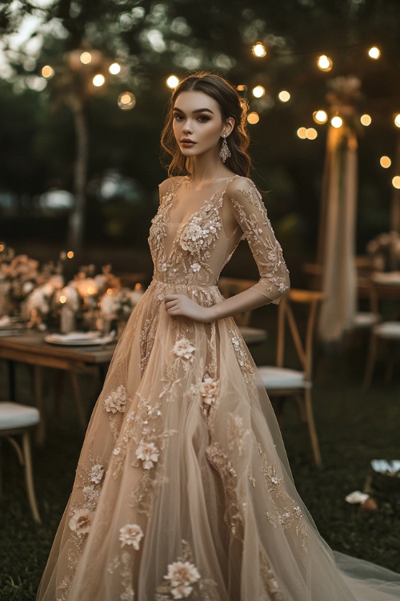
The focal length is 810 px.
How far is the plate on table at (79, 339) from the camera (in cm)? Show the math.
Edge pixels: (43, 339), (114, 339)
Actual span: about 38.3 cm
Span in the image = 114 - 43 = 71 px
Distance from the camera = focal length * actual span / span in the image = 810 * 38.3 / 71 = 436.9 cm
